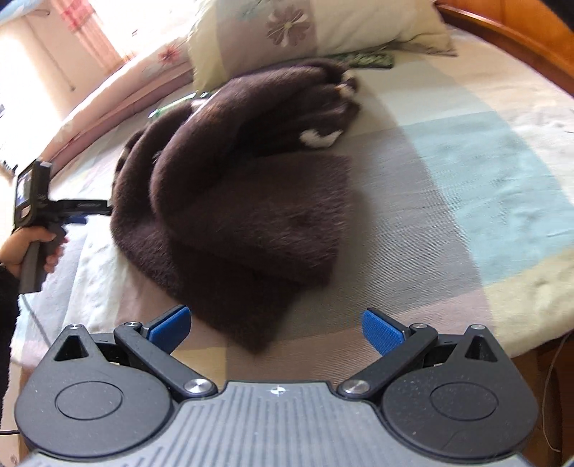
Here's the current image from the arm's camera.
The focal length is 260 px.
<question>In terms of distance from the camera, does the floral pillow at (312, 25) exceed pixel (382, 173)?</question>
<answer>Yes</answer>
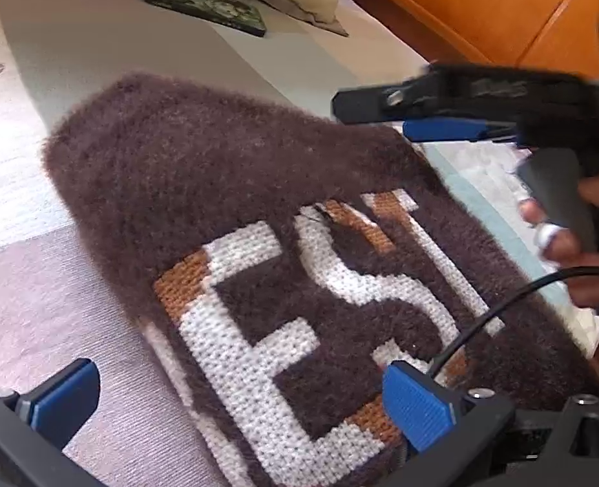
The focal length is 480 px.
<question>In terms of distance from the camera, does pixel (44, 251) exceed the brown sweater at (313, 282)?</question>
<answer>Yes</answer>
